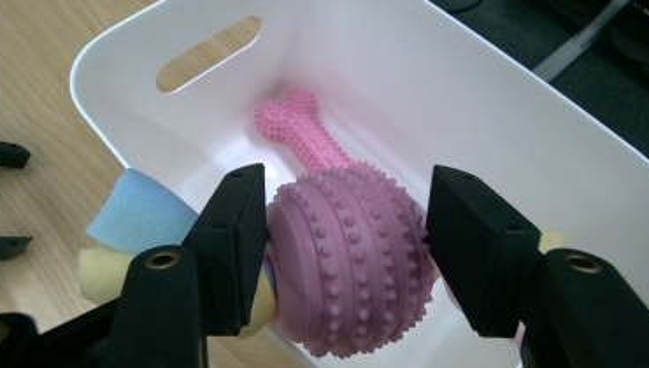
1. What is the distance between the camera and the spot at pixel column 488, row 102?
approximately 22.8 centimetres
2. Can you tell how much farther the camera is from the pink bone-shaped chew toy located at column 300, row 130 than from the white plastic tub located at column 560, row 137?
approximately 9.4 centimetres
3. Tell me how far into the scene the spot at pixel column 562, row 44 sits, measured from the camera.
approximately 144.0 centimetres
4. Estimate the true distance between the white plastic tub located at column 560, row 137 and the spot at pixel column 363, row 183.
approximately 15.1 centimetres
